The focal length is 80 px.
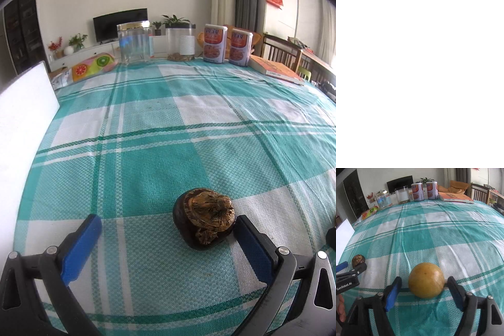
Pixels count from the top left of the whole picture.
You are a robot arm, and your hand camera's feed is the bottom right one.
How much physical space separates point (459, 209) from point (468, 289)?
0.310 meters

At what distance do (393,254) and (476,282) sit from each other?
6.71 inches

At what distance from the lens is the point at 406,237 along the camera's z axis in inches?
7.75

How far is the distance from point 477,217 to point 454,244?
0.652 feet

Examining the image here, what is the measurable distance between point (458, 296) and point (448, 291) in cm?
3.7

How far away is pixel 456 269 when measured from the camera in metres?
0.124

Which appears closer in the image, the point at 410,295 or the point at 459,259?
the point at 410,295

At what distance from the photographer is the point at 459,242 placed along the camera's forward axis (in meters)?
0.159

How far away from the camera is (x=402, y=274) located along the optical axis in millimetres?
133

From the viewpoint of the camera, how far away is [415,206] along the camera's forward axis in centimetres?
34.4

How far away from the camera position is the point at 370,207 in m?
2.186

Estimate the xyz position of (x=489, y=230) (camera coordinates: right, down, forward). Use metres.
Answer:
(0.221, -0.073, 0.175)

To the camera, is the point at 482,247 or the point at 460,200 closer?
the point at 482,247

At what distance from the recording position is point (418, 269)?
0.091m

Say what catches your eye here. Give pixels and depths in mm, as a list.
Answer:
- brown fruit [358, 259]: 150 mm
- round yellow-orange fruit [426, 280]: 81 mm

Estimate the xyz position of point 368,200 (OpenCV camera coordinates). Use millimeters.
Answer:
(-1923, -1945, 2036)

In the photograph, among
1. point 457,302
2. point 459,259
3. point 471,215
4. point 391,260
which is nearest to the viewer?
point 457,302

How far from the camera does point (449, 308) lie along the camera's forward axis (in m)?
0.086
